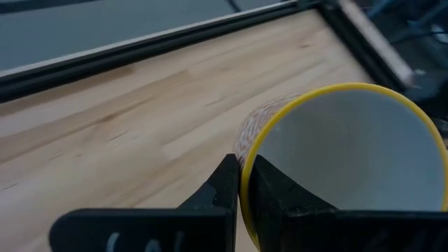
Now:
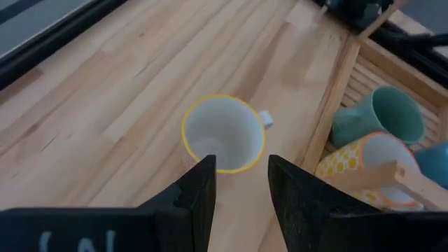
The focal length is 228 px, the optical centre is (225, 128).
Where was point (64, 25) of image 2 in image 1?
[168, 39]
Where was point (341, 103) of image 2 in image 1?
hidden
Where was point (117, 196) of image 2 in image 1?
hidden
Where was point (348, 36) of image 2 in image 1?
hidden
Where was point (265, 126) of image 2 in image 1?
hidden
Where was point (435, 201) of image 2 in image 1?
out of view
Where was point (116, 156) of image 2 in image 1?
[166, 173]
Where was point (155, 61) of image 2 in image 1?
[229, 97]
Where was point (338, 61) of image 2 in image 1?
hidden
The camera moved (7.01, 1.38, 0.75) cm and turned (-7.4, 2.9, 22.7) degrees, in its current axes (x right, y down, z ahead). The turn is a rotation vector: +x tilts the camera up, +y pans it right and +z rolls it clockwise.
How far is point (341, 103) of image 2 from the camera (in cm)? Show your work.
In image 1: hidden, so can't triangulate
Depth ≈ 42.6 cm
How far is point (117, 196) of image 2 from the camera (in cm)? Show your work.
In image 1: hidden, so can't triangulate
Depth ≈ 27.3 cm
